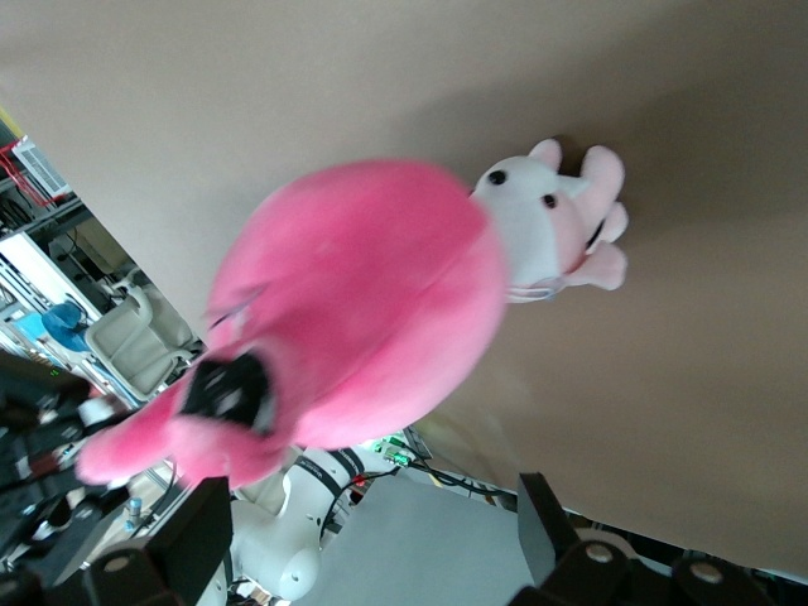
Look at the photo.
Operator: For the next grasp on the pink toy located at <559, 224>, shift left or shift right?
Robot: right
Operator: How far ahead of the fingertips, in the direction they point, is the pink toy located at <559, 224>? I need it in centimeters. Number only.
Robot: 20.2
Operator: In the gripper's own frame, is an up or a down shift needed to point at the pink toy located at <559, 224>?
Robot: up
